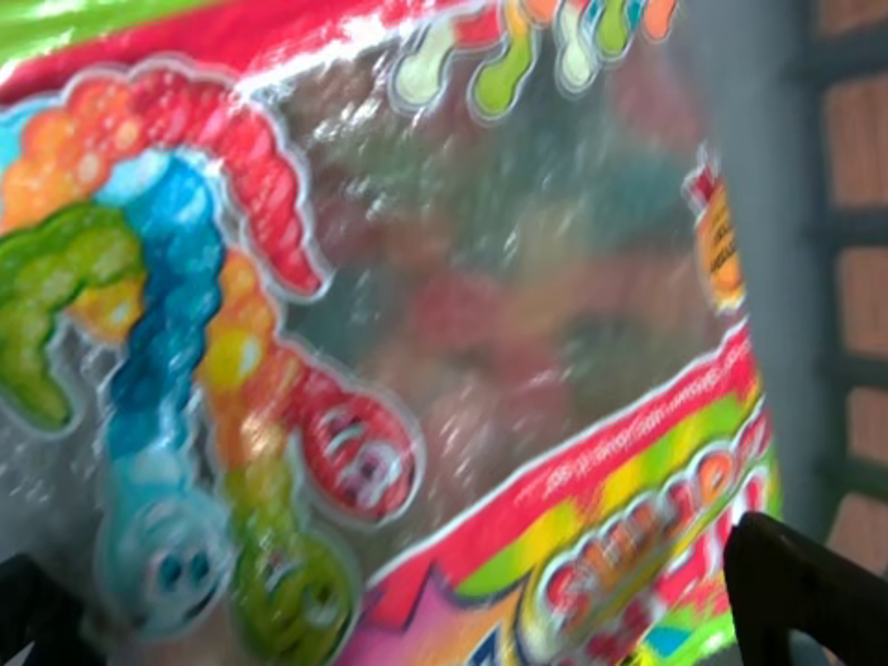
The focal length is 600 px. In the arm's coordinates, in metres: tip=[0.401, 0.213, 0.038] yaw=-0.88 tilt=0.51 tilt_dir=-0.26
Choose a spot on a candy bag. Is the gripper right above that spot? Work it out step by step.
Candy bag: at (291, 287)
Where the gripper would land: (425, 546)
Error right in the image ≈ -0.021 m
Error up in the image ≈ 0.042 m
Image right, in the arm's axes = (cos(yaw), sin(yaw)) = (cos(-0.88), sin(-0.88)) = (0.637, -0.771)
Image up, in the arm's axes = (-sin(yaw), cos(yaw)) = (0.771, 0.637)
Move = error right · image right + error up · image up = -0.021 · (0.637, -0.771) + 0.042 · (0.771, 0.637) = (0.019, 0.043) m
New position = tip + move = (0.401, 0.213) + (0.019, 0.043) = (0.420, 0.256) m
Length of the move = √(0.019² + 0.043²) = 0.047 m
Lined up (within 0.02 m)? 0.047 ≥ 0.02, so no
